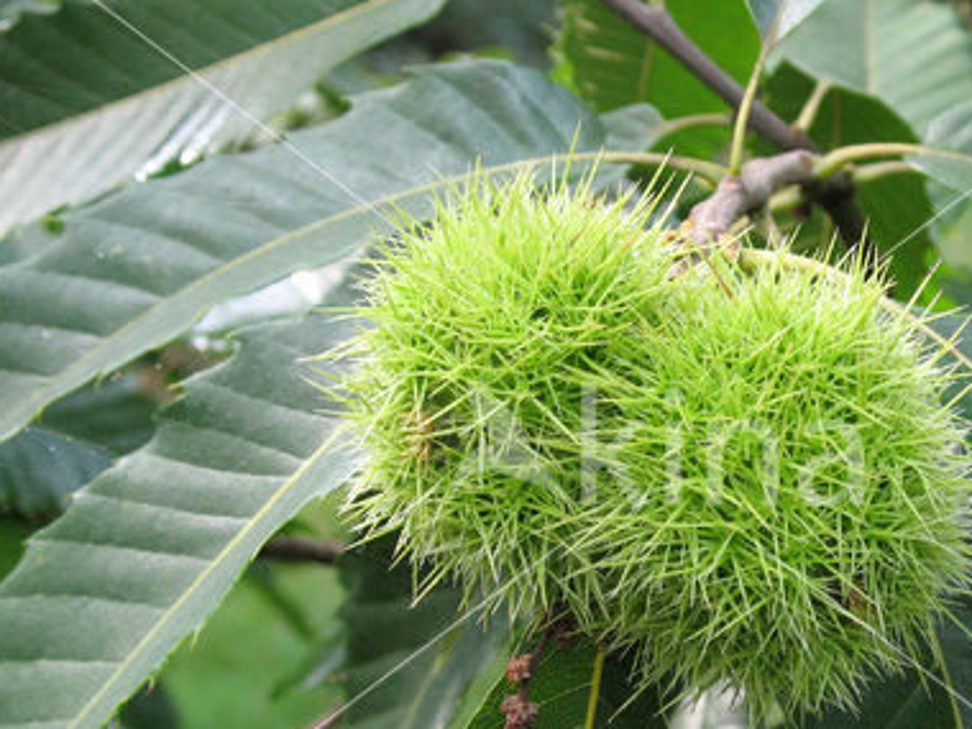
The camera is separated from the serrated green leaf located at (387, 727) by 333 mm.
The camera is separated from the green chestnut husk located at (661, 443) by 248 mm.
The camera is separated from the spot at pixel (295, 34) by 356 mm.
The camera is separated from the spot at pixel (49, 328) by 297 mm.
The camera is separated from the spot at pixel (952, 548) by 257 mm.
